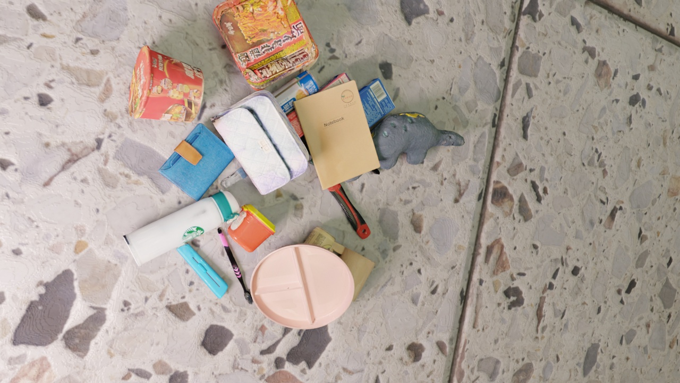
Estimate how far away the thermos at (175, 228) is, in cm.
97.9
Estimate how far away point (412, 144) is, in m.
1.143
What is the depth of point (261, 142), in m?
0.975
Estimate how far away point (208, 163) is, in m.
0.986
